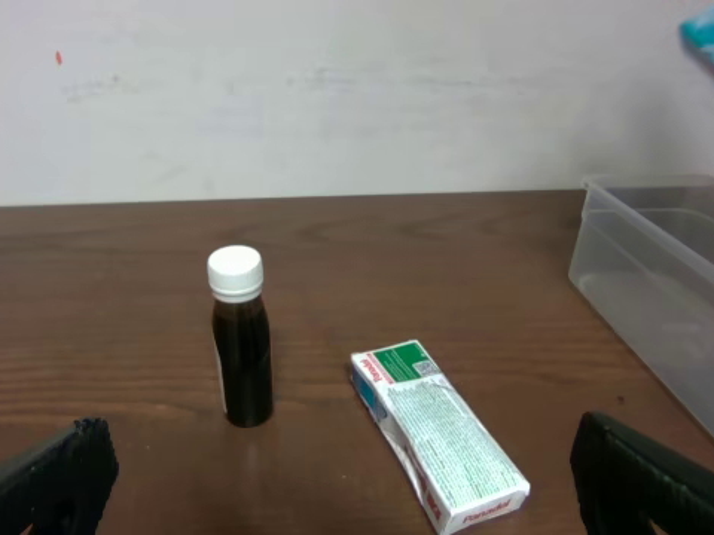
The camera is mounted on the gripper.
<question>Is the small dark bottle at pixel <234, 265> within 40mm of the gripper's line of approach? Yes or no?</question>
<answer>No</answer>
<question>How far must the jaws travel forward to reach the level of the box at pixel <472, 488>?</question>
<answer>97mm</answer>
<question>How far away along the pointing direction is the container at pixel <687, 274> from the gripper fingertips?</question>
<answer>206mm</answer>
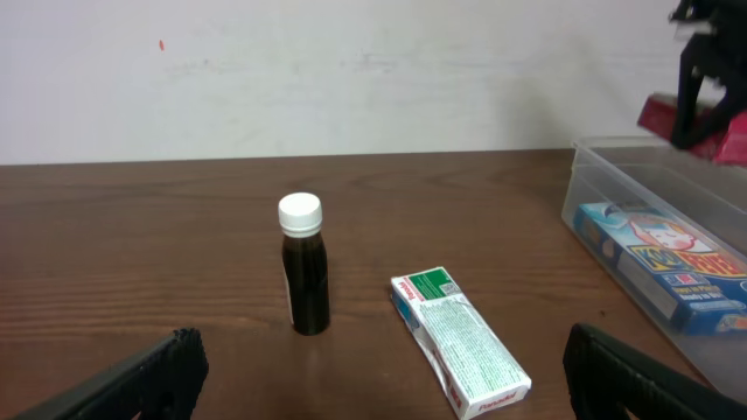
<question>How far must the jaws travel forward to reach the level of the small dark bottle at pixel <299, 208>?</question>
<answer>161mm</answer>
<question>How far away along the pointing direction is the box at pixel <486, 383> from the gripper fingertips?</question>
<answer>97mm</answer>
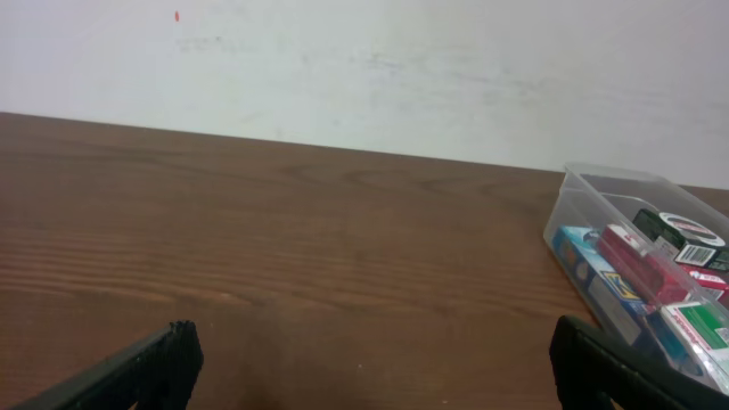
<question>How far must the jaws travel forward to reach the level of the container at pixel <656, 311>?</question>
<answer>155mm</answer>
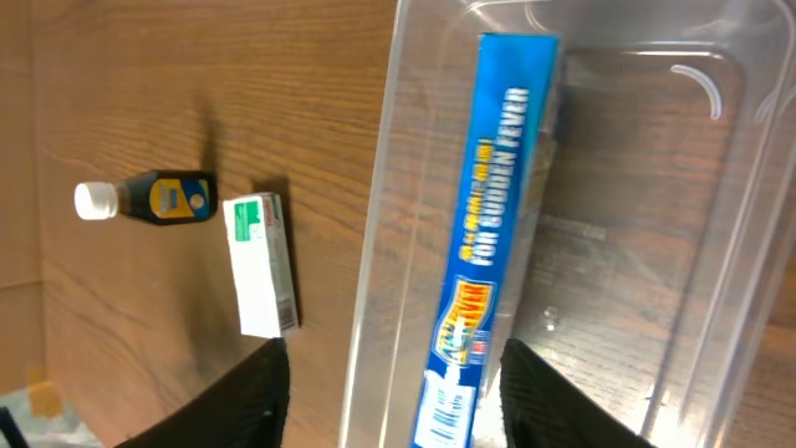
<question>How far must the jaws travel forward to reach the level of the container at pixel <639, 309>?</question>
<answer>98mm</answer>
